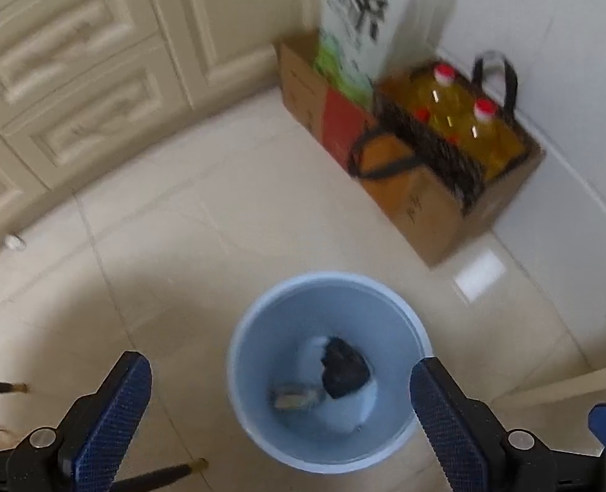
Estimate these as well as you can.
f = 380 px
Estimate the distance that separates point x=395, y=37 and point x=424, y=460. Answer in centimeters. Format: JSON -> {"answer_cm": 73.0}
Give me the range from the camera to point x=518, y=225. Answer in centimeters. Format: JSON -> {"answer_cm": 72.4}
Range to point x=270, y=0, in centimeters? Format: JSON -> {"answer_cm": 74.1}
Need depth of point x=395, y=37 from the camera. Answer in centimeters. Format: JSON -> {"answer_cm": 55.7}
